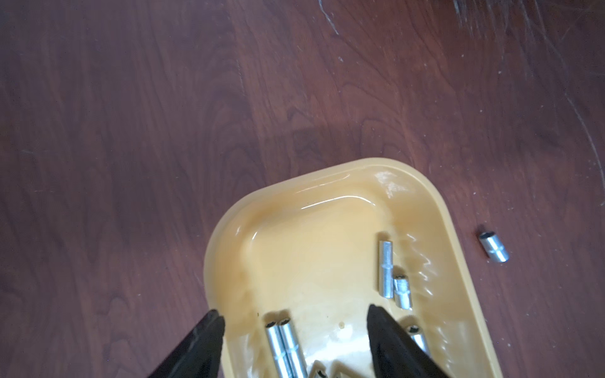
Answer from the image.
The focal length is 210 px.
fingertip advance needed to reach the shallow yellow plastic storage box seen at (293,251): 4 inches.
the long slim socket seen at (385,246) L/R of the gripper: Right.
the long slim socket seen at (385,246) approach depth from fingertips: 4 inches.
